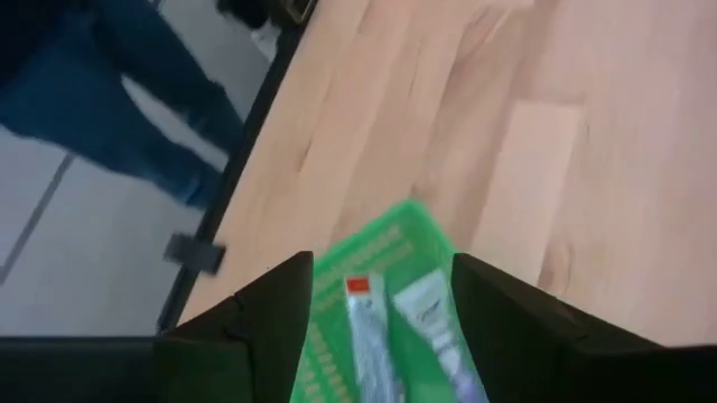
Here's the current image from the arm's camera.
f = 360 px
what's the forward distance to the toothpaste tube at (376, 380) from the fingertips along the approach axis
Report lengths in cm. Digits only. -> 6.0
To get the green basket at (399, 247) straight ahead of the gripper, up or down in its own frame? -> down
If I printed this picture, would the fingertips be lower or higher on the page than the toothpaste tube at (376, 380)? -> higher
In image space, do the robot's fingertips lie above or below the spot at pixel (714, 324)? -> above
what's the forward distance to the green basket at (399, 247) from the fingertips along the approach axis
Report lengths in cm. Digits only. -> 10.2
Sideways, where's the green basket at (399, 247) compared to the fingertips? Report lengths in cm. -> 1.6 right
